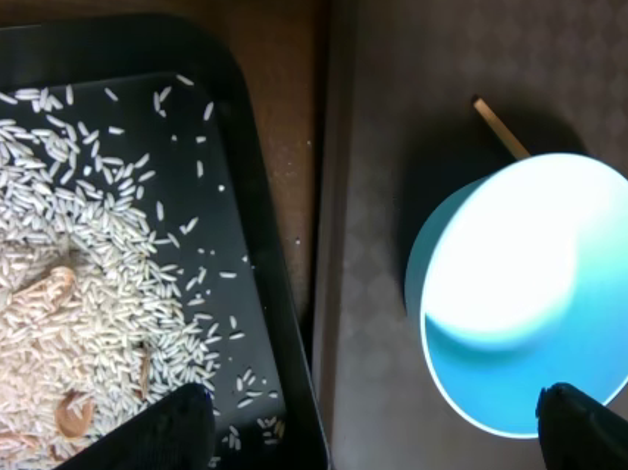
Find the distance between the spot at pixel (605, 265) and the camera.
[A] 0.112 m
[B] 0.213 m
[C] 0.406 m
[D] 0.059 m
B
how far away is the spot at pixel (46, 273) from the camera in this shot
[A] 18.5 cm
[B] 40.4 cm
A
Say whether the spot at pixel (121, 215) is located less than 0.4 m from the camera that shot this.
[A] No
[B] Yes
B
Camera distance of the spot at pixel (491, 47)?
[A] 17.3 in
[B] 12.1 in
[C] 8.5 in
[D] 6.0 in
C
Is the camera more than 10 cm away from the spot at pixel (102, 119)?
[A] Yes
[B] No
A
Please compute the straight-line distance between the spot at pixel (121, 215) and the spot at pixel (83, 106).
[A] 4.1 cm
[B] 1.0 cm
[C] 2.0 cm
A
